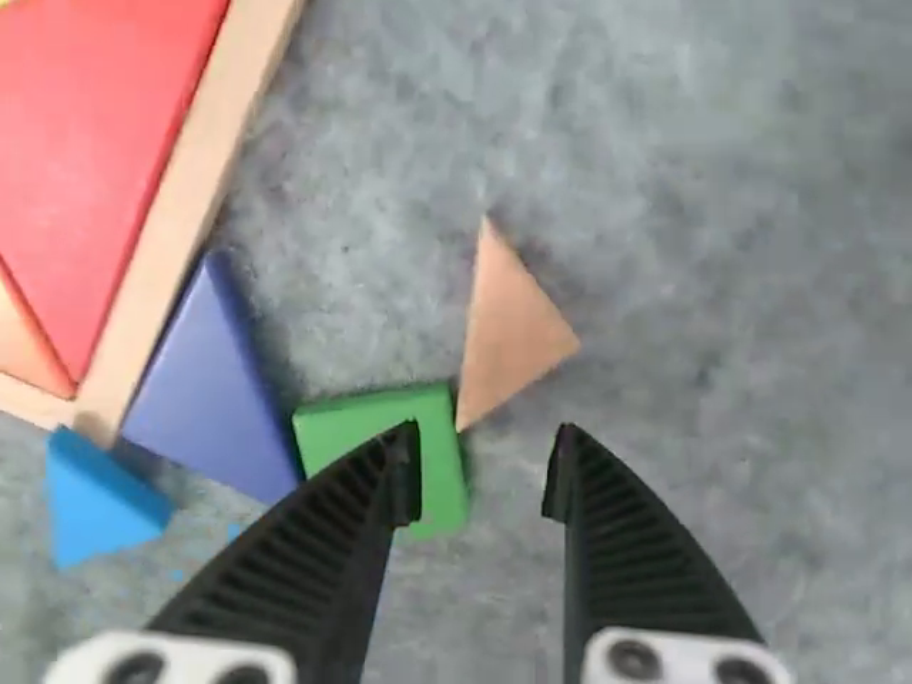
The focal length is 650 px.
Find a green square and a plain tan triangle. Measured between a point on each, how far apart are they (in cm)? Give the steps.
Green square: at (334, 426), depth ≈ 14.4 cm
Plain tan triangle: at (517, 335), depth ≈ 13.5 cm
Offset in the image plane ≈ 4.5 cm
Depth offset = 14.4 − 13.5 = 0.9 cm
Distance = √(offset in the image plane² + depth offset²) = √(4.5² + 0.9²) = 4.6 cm
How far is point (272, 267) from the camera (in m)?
0.137
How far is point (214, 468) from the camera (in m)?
0.147
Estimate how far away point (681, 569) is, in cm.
9.1
